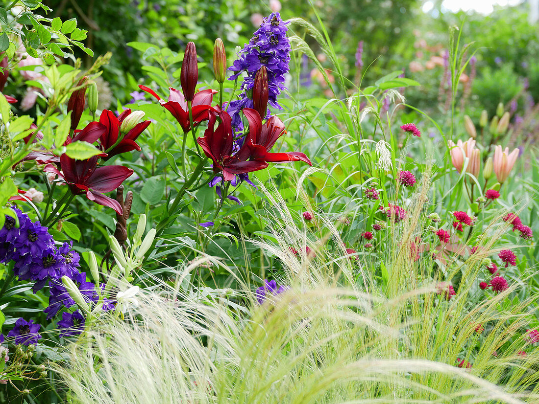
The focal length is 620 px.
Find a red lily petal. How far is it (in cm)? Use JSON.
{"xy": [108, 178], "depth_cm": 90.9}
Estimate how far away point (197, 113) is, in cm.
93.4
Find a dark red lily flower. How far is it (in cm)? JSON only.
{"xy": [91, 179], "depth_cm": 90.4}
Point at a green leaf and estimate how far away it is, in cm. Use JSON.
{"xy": [81, 150], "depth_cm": 76.1}
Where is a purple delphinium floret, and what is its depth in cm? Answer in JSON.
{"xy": [25, 332], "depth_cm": 96.4}
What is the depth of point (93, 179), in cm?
90.5
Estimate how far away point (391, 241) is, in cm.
112.1
